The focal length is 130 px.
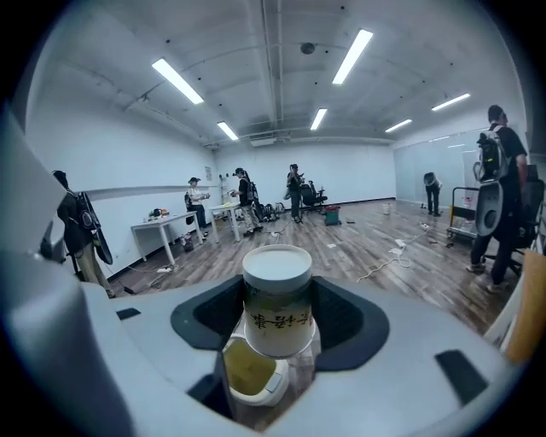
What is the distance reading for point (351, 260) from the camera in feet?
4.67

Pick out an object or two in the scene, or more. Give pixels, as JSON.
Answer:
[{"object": "upright white cup", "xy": [277, 311]}]

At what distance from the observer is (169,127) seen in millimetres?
2498

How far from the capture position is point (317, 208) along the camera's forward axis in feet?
16.02

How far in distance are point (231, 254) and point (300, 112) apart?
182.94 inches

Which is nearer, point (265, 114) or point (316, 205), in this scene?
point (265, 114)

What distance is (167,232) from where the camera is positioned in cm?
261.2

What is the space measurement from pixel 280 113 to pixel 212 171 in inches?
136.13

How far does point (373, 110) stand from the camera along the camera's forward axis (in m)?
3.19

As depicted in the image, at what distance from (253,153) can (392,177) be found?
6.39 m

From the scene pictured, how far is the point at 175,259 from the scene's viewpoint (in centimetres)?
198.2

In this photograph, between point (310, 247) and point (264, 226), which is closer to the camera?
point (310, 247)

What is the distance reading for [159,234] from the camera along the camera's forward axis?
239.2 centimetres

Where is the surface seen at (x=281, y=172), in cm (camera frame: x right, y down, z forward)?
(21.5, -168.5, 511.4)

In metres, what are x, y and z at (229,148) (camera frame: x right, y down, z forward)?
(-2.044, -2.828, 4.981)

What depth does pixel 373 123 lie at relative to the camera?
3.92 meters

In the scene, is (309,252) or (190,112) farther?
(190,112)

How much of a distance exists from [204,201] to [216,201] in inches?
31.31
